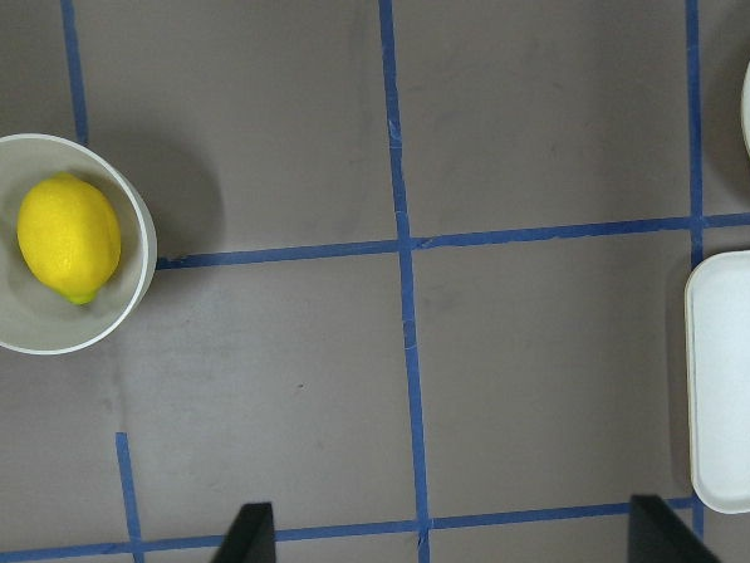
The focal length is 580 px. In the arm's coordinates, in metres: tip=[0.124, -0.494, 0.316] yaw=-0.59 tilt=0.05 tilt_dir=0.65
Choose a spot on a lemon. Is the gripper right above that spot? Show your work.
Lemon: at (68, 229)
Where the gripper would land: (414, 348)
Error right in the picture ≈ -0.245 m
Error up in the picture ≈ 0.100 m
Picture right, in the arm's axes = (cos(yaw), sin(yaw)) = (cos(-0.59), sin(-0.59)) = (0.831, -0.556)
Picture up, in the arm's axes = (-sin(yaw), cos(yaw)) = (0.556, 0.831)
Move = error right × picture right + error up × picture up = -0.245 × (0.831, -0.556) + 0.100 × (0.556, 0.831) = (-0.148, 0.219) m
Goal = tip + move = (0.124, -0.494) + (-0.148, 0.219) = (-0.024, -0.275) m
Distance to move = √((-0.148)² + 0.219²) = 0.264 m
Lined up (within 0.02 m)? 0.264 ≥ 0.02, so no
